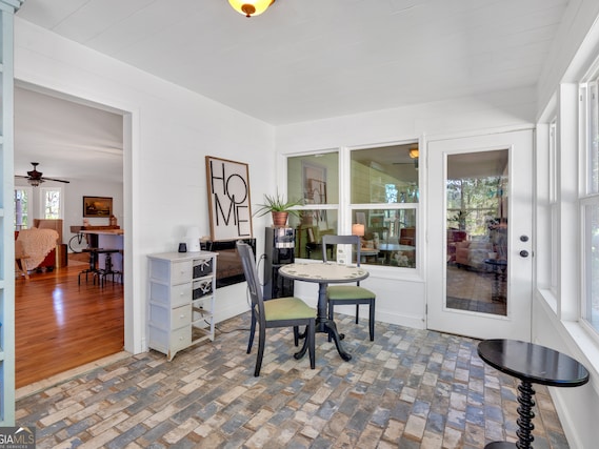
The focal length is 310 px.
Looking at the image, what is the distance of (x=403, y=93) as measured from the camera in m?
3.16

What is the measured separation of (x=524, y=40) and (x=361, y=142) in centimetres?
185

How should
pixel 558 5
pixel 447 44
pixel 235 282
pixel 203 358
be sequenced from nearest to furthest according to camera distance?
pixel 558 5, pixel 447 44, pixel 203 358, pixel 235 282

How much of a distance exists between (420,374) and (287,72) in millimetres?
2742

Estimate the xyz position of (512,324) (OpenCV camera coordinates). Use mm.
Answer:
(2066, 971, 3001)

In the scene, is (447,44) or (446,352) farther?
(446,352)

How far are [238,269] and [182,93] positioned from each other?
201 cm

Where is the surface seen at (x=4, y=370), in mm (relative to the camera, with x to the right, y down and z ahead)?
(-1573, 782, 1705)

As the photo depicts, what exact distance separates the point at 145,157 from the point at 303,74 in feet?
5.27

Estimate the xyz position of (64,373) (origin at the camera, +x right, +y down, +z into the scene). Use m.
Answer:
(-1.77, 1.13, 2.40)

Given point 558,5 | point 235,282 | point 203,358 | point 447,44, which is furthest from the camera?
point 235,282

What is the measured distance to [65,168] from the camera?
797 centimetres

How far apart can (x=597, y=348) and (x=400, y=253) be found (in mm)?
2160

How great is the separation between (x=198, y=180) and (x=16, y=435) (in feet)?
7.67

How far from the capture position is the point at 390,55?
8.01 ft

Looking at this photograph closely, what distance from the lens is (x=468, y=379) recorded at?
236 cm

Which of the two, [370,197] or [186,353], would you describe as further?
[370,197]

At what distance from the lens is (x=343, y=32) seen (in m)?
2.15

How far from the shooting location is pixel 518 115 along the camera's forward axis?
295cm

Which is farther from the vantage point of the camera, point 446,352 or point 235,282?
point 235,282

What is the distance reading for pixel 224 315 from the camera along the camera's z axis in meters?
3.62

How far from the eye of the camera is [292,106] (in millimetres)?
3645

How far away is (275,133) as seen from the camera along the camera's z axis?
4473 mm
